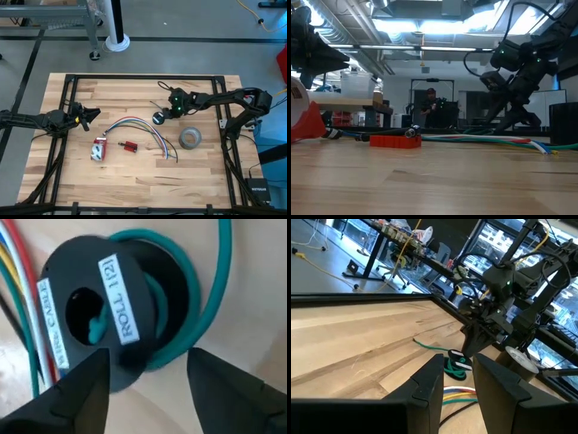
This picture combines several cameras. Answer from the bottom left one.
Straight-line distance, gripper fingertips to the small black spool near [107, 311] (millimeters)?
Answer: 25 millimeters
